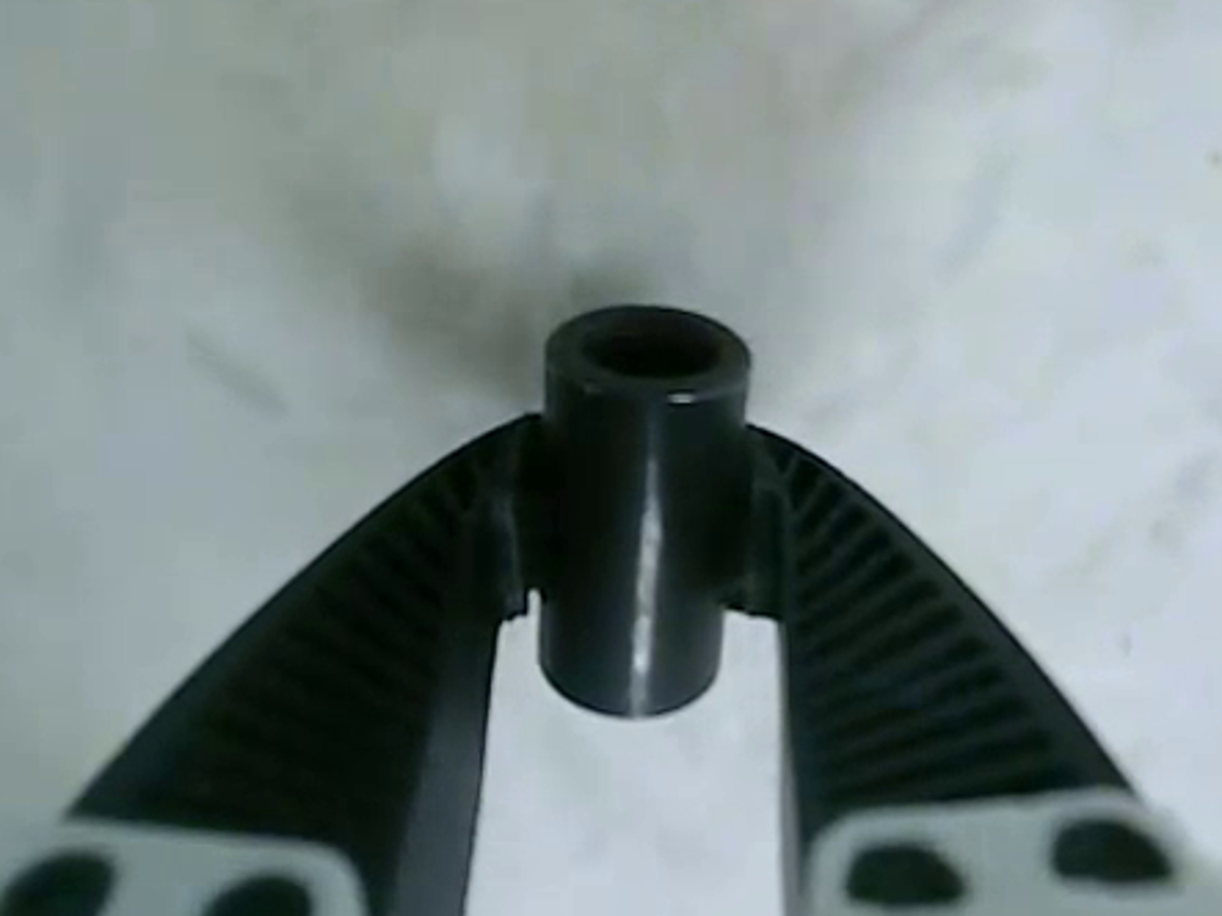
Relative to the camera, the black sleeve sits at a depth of 0.115m.
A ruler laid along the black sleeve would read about 0.041m.
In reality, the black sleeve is 0.021m wide.
